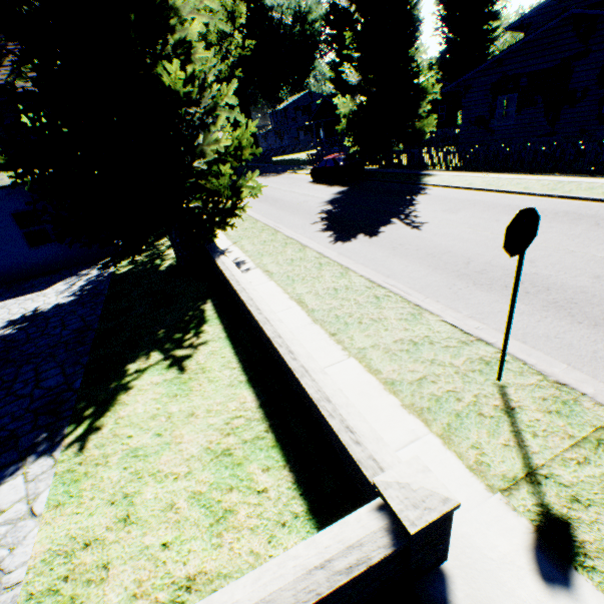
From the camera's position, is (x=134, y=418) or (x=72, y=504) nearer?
(x=72, y=504)

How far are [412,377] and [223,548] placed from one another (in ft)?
10.4

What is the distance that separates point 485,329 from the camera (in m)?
5.67

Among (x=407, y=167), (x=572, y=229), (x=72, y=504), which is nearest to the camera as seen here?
(x=72, y=504)

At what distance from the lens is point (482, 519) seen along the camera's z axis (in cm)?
298

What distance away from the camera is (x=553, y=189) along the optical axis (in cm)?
1235

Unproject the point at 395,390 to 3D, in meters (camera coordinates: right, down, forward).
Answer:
(1.31, 1.25, 4.55)

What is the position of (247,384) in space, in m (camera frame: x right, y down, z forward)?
(-0.90, 1.36, 5.26)

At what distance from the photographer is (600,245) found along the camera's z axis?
783cm

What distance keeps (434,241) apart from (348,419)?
788 cm

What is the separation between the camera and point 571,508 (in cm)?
297

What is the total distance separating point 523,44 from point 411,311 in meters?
20.9

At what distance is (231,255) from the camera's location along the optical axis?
11.2 meters

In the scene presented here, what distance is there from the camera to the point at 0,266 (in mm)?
12671

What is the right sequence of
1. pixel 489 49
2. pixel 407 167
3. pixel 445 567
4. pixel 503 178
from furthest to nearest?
pixel 489 49 > pixel 407 167 > pixel 503 178 > pixel 445 567

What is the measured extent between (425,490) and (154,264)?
11840 millimetres

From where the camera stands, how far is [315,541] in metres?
2.38

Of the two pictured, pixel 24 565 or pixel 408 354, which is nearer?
pixel 24 565

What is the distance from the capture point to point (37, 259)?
13.1 meters

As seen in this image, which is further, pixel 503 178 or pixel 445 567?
pixel 503 178

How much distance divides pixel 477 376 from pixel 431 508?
2.77m

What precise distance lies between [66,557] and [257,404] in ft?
8.61

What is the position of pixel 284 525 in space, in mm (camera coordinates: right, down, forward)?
(-177, 2295, 3259)
